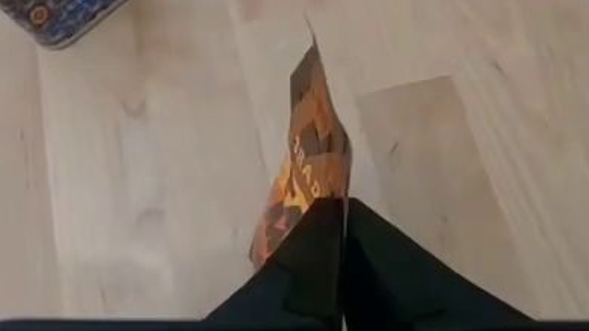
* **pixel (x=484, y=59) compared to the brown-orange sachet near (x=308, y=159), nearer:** the brown-orange sachet near (x=308, y=159)
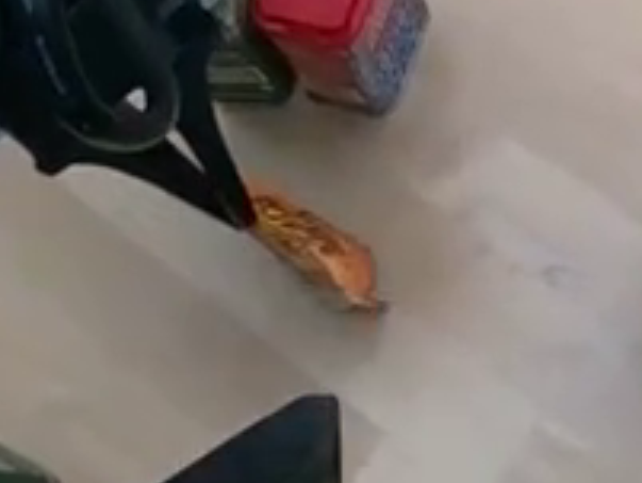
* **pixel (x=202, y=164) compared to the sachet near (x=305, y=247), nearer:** pixel (x=202, y=164)
